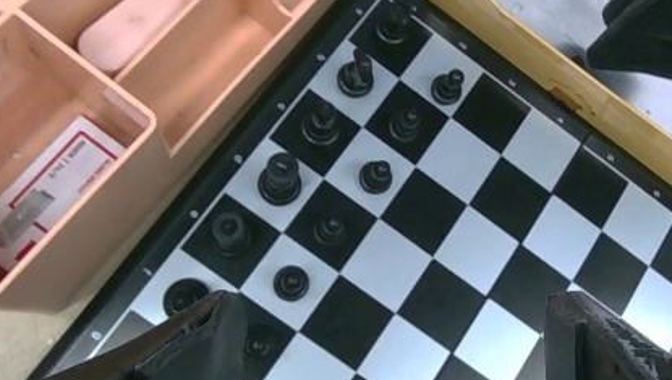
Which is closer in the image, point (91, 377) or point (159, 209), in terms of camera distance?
point (91, 377)

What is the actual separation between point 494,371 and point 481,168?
9.7 centimetres

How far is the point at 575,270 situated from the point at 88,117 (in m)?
0.24

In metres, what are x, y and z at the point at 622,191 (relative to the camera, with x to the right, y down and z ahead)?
(0.149, 0.001, 0.344)

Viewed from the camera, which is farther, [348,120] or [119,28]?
[348,120]

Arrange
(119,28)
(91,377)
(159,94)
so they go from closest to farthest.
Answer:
1. (91,377)
2. (119,28)
3. (159,94)

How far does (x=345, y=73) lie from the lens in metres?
0.33

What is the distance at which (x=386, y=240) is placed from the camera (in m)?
0.32

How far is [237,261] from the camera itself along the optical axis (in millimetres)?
315

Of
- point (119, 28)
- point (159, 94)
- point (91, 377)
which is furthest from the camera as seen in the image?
point (159, 94)

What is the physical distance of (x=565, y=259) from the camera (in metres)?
0.33

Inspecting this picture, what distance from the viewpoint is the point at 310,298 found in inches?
12.42

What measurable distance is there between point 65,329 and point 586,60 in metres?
0.27

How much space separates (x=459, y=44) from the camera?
0.35 m

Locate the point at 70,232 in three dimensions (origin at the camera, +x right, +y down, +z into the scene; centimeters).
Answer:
(-8.9, 1.4, 25.3)

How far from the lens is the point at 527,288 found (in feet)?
1.07

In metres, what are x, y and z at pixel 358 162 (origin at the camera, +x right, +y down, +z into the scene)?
(0.012, -0.013, 0.331)

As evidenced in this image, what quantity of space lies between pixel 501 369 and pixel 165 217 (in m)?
0.17

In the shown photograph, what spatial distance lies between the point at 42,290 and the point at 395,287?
0.14 m

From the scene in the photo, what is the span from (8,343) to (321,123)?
0.16 m

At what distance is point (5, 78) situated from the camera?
0.28 meters

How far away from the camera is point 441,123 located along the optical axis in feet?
1.11

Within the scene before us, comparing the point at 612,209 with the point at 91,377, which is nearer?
the point at 91,377
